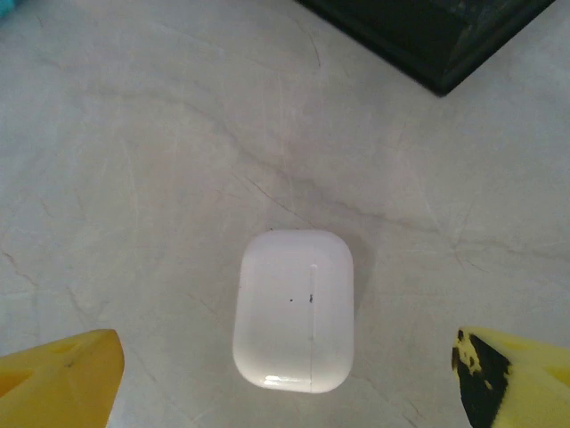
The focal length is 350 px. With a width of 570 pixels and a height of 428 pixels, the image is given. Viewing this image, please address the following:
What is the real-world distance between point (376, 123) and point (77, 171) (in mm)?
159

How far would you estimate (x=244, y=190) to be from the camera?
0.170 meters

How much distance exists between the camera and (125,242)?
0.545ft

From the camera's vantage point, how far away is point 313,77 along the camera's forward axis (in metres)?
0.193

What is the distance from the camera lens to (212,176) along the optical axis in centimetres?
17.5

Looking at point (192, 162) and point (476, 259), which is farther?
point (192, 162)

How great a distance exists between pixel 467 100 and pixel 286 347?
5.91 inches

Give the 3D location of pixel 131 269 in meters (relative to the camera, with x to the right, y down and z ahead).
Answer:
(-0.069, 0.025, 0.160)

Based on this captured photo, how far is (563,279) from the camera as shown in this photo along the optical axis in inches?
5.46

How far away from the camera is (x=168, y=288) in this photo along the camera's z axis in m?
0.155

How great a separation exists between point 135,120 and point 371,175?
132 mm

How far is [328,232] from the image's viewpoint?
143mm

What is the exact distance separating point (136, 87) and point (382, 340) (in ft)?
0.617

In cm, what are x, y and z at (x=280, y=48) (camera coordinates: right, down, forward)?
(0.0, -9.8, 20.4)

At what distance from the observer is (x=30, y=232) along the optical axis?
0.571ft

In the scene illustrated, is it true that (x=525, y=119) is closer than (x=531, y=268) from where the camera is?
No

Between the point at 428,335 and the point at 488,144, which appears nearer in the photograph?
the point at 428,335

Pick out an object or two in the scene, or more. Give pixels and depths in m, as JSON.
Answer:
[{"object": "white charging case", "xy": [294, 309], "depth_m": 0.125}]
